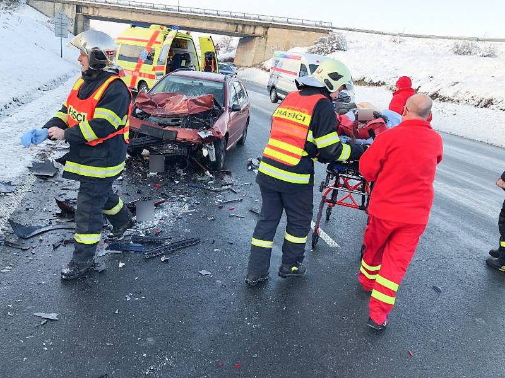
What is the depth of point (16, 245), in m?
3.935
